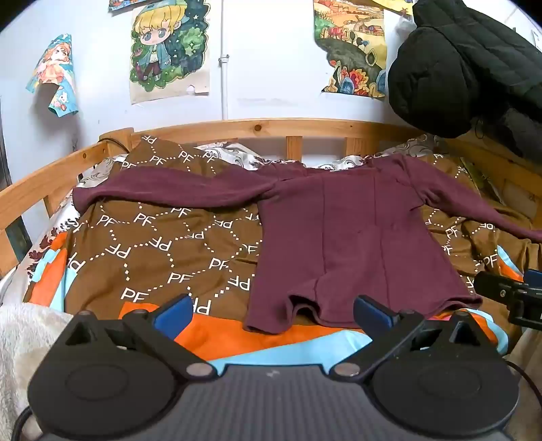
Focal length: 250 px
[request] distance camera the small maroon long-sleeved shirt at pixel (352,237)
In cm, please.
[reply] 44.9
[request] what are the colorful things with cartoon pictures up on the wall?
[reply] they're posters, and some of them have curled edges.
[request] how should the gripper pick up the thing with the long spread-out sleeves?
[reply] pinch a layer of its fabric gently and lift slowly so the bedding underneath doesn't come along.
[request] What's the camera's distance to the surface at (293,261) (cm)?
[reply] 40.2
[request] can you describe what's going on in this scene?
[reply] a maroon long-sleeved top is spread out on a bed with a brown patterned cover and orange and blue fabric around it. the bed has a wooden frame, and colorful cartoon posters hang on the white wall behind. two black gripper fingers are in the foreground, and there's dark bulky fabric at the upper right.
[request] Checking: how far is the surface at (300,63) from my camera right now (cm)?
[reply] 65.5
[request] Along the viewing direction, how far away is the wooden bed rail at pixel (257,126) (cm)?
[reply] 68.2
